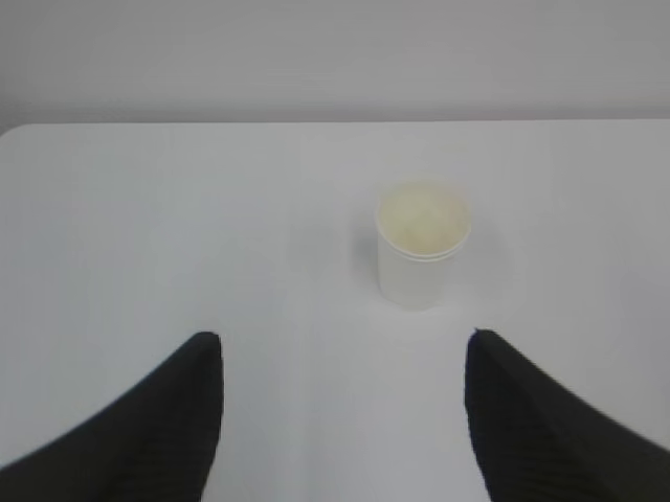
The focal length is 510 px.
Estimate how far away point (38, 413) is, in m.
0.351
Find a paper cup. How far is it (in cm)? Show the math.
Pixel: (422, 214)
Edges: (423, 181), (423, 307)
Size in the image = 307 − 181 = 126 px
Actual size ≈ 9.6 cm
Distance = focal length × actual size ÷ size in the image = 510 × 9.6 ÷ 126 = 38.9 cm
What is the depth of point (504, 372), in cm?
9.7
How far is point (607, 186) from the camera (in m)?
0.477
